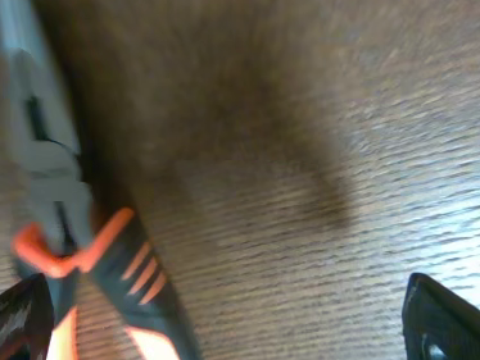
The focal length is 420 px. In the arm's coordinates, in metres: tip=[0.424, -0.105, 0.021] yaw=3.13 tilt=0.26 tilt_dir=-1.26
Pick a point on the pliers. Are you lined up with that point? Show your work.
Pliers: pixel (60, 251)
Going straight down, the gripper lands at: (240, 247)
Gap right in the image: about -0.046 m
Gap up in the image: about 0.003 m
Image right, in the arm's axes = (cos(yaw), sin(yaw)) = (cos(3.13), sin(3.13)) = (-1.000, 0.012)
Image up, in the arm's axes = (-sin(yaw), cos(yaw)) = (-0.012, -1.000)
Move = gap right * image right + gap up * image up = -0.046 * (-1.000, 0.012) + 0.003 * (-0.012, -1.000) = (0.046, -0.004) m
New position = tip + move = (0.424, -0.105) + (0.046, -0.004) = (0.470, -0.109) m
Length of the move = sqrt(0.046^2 + (-0.004)^2) = 0.046 m
Lined up (within 0.02 m)? 0.046 >= 0.02, so no
